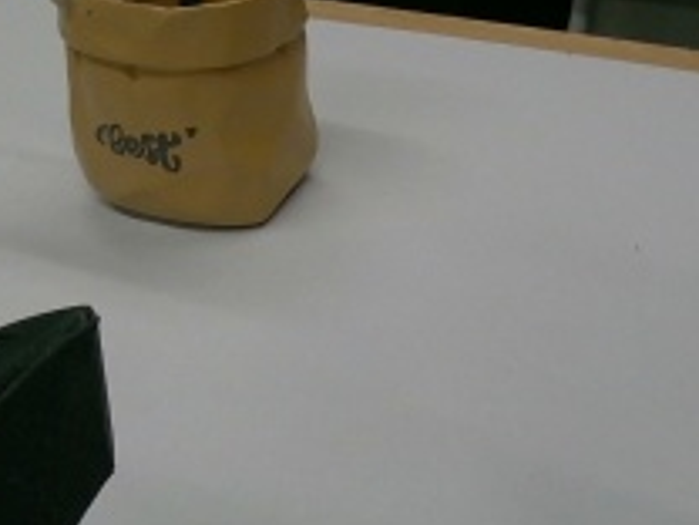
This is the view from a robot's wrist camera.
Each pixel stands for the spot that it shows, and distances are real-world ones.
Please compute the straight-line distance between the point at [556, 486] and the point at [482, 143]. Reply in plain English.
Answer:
The segment joining the point at [556, 486] and the point at [482, 143] has a length of 17.6 cm.
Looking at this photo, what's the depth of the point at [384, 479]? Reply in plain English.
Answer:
The point at [384, 479] lies at roughly 16.9 cm from the camera.
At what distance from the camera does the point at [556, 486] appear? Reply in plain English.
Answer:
From where the picture was taken, the point at [556, 486] is about 16.4 cm away.
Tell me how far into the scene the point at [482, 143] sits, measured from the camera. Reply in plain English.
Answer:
The z-distance from the camera to the point at [482, 143] is 30.8 cm.
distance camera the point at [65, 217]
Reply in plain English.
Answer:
Measured from the camera, the point at [65, 217] is 27.0 cm away.
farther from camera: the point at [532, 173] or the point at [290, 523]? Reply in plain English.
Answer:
In terms of distance to the camera, between the point at [532, 173] and the point at [290, 523] the larger belongs to the point at [532, 173].
